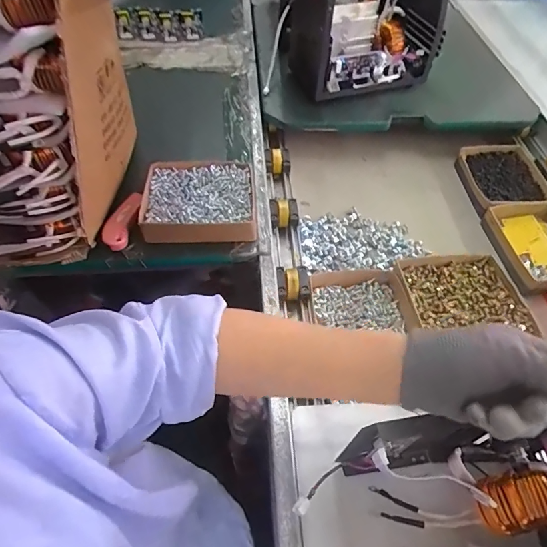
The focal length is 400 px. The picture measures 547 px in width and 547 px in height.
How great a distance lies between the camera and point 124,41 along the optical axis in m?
0.93

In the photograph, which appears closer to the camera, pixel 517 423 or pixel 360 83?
pixel 517 423

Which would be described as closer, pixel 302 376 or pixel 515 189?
pixel 302 376

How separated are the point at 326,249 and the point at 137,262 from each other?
311 mm

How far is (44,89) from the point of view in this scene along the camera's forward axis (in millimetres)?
450

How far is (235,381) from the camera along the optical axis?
1.224 ft

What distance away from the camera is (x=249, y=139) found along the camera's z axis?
76.3cm

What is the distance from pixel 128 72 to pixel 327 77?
0.42m

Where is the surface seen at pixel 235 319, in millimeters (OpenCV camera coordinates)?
(-35, 42, 362)

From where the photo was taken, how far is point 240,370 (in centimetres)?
36.6

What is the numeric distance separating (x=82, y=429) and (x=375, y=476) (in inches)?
12.02

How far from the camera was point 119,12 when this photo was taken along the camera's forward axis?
97.2 centimetres

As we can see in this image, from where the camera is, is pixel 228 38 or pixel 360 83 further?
pixel 228 38

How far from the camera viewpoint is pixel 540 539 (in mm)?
371

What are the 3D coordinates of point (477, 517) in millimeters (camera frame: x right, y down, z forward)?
(197, 235, 389)

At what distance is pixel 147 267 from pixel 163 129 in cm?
57.1

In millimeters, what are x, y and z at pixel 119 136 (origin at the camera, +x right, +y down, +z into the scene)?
(-235, -209, 615)

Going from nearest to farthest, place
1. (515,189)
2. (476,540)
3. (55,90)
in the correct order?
1. (476,540)
2. (55,90)
3. (515,189)

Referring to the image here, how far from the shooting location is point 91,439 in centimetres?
29.8

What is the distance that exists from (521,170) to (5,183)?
0.89 m

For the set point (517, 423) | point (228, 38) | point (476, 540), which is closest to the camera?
point (517, 423)

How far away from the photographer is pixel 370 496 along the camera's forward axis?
42.0 cm

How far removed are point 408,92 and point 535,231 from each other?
40.4 centimetres
